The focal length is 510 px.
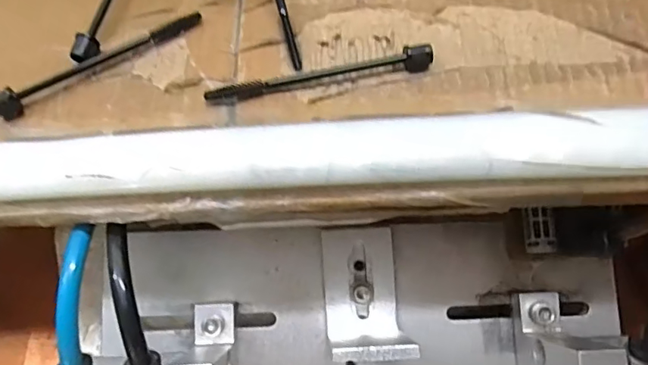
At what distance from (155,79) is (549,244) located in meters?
0.21

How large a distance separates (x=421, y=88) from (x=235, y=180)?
9.1 centimetres

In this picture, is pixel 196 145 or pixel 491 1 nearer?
pixel 196 145

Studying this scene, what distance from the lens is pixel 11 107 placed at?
22.3cm

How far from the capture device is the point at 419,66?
224 millimetres

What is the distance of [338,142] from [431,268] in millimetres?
115

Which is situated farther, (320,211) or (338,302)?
(338,302)

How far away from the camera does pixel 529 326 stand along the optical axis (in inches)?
10.15

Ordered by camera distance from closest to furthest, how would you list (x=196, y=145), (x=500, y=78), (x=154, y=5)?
(x=196, y=145), (x=500, y=78), (x=154, y=5)

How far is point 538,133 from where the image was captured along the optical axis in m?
0.19

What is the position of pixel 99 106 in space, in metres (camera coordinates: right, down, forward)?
(-0.100, -0.034, 0.226)

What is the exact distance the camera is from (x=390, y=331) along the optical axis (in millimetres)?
263

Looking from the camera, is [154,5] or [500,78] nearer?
[500,78]

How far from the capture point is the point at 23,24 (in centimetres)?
24.8

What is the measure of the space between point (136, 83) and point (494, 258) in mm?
203

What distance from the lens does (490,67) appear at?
0.23 meters

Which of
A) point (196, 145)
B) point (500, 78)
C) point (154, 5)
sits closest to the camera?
point (196, 145)

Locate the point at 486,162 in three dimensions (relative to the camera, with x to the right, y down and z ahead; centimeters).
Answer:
(6.1, -0.8, 19.2)

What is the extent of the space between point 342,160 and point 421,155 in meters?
0.03

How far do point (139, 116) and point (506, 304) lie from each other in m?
0.21

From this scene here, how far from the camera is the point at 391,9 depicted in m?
0.24

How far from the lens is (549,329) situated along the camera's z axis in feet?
0.84

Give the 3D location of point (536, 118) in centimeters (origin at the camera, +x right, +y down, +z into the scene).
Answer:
(8.2, -2.5, 19.6)
